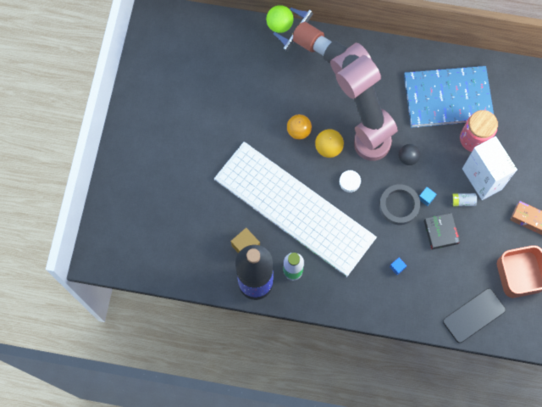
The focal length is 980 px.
How far is the box at (441, 231) from where the picture was taken? A rough figure will do. Maybe 252 cm.
Quick one: depth of point (287, 298)? A rough figure will do. Around 250 cm.
Estimate the camera's range to the block at (244, 240). A rough figure will do. Close to 249 cm.
Give the depth of the book at (446, 95) relative to the camera. A rough figure will do. It's roughly 263 cm from the lens.
What's the as-the-crow-flies distance from the book at (446, 95) to point (260, 317)? A rough figure will do. I get 95 cm.
How far is the cap at (350, 181) from me, looking through this camera? A rough figure will do. It's 257 cm away.
More than 200 cm between the camera and point (339, 231)? Answer yes or no. yes
How far is point (474, 69) from me, looking through this camera? A rough figure will do. 266 cm or so.
